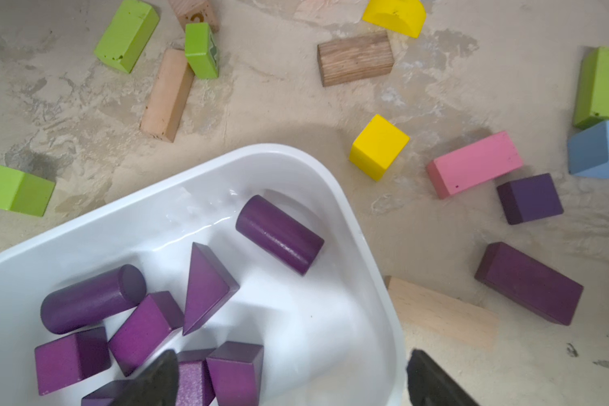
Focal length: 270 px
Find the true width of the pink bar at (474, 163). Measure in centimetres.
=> About 2.9 cm across.
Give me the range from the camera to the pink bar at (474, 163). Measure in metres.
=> Around 0.210 m.
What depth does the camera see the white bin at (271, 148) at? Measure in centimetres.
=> That's 16.8 cm.
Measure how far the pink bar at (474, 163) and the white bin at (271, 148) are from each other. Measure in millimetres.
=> They're about 158 mm apart.
